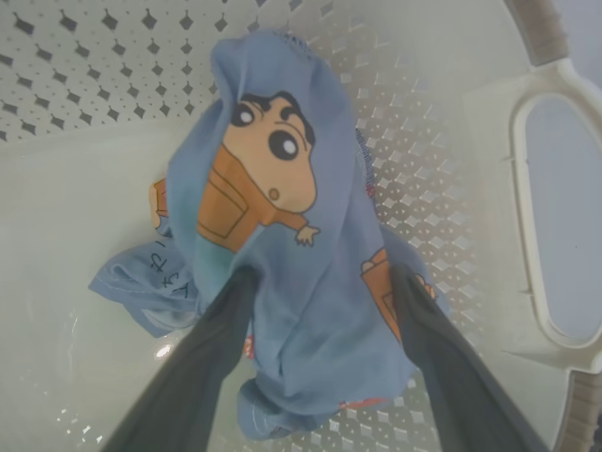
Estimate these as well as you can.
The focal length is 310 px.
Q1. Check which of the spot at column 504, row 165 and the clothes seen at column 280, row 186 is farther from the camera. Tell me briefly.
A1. The spot at column 504, row 165, I'd say.

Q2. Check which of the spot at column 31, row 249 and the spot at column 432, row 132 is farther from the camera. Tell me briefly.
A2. That would be the spot at column 31, row 249.

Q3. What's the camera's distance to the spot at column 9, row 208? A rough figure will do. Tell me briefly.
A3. It's 17 centimetres away.

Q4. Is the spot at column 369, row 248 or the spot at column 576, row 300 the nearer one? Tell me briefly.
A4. The nearer one is the spot at column 369, row 248.

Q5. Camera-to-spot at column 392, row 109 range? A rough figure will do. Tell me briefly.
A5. I'd estimate 15 centimetres.

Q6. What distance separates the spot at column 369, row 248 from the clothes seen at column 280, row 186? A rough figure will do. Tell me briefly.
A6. I'd say 3 centimetres.

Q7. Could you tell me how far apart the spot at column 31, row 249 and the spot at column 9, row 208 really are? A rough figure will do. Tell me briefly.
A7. My estimate is 2 centimetres.

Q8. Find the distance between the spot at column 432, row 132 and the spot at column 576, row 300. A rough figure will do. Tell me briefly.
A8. Somewhere around 36 centimetres.

